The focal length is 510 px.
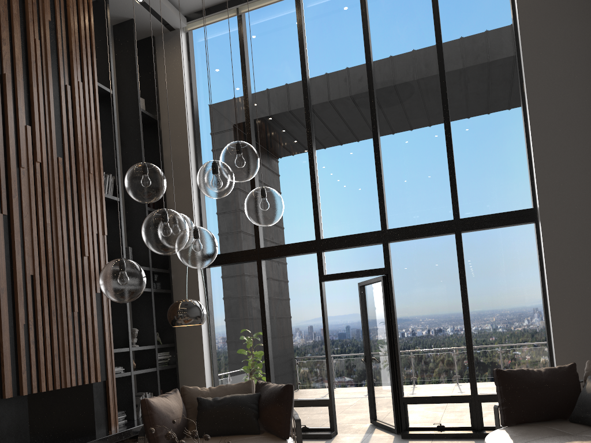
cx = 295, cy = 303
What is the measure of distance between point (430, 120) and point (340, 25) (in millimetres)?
1800

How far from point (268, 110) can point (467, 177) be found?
9.25 feet

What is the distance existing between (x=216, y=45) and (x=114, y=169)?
2511 millimetres

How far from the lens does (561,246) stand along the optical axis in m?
5.38

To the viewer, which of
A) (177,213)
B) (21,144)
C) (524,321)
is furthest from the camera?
(524,321)

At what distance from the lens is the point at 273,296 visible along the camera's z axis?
6833 mm

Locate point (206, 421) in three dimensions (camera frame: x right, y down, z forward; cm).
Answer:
(-86, 115, 491)

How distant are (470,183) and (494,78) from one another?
4.09ft

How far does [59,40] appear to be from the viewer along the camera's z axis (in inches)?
208

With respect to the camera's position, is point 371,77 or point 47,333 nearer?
point 47,333

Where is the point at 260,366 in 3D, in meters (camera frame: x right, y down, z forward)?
(-0.48, 0.86, 6.88)

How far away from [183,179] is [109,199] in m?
1.26

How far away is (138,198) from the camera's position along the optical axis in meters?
2.94

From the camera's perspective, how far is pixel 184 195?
7.04 meters

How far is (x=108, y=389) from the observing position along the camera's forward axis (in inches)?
216

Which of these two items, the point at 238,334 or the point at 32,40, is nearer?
the point at 32,40

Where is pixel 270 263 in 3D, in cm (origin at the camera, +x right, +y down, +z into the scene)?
(-34, -54, 686)

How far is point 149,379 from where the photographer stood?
6609mm

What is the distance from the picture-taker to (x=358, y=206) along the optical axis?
6.44m

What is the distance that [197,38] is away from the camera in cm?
732

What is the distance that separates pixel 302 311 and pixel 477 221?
2431 millimetres

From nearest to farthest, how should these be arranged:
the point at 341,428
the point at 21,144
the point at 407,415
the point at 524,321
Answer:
the point at 21,144
the point at 524,321
the point at 407,415
the point at 341,428
